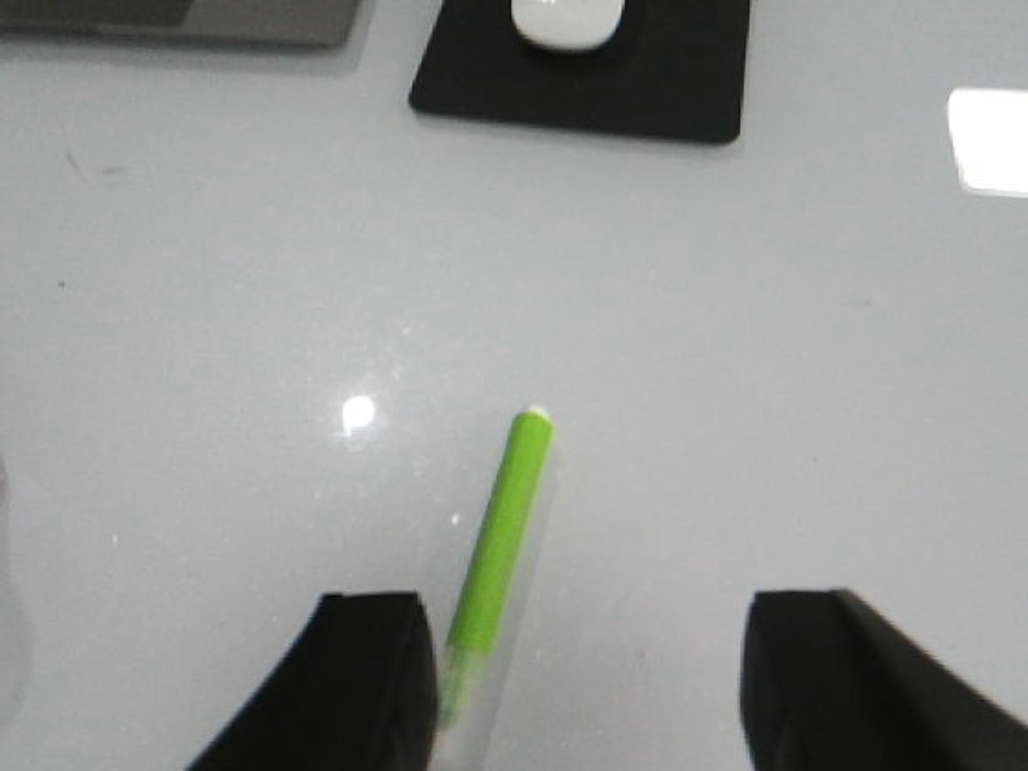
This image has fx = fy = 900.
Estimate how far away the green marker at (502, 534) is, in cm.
32.7
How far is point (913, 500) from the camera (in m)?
0.343
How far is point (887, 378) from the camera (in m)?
0.371
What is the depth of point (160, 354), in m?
0.375
